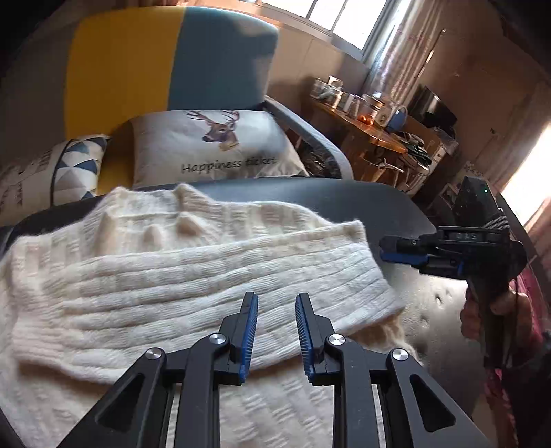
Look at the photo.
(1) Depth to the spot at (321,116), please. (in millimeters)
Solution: Around 1165 millimeters
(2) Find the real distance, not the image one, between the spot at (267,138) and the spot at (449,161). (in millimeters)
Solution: Around 2385 millimeters
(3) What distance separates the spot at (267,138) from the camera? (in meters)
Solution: Around 0.610 meters
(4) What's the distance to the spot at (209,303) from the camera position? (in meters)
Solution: Around 0.168 meters
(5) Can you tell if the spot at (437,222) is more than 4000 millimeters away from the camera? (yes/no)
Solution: No
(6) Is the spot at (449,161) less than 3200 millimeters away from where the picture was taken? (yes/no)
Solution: Yes
